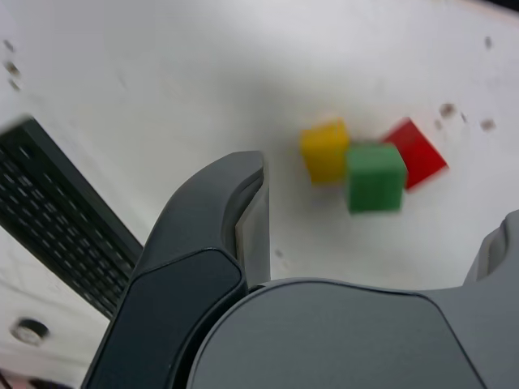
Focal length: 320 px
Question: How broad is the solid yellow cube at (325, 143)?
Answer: Around 3.9 cm.

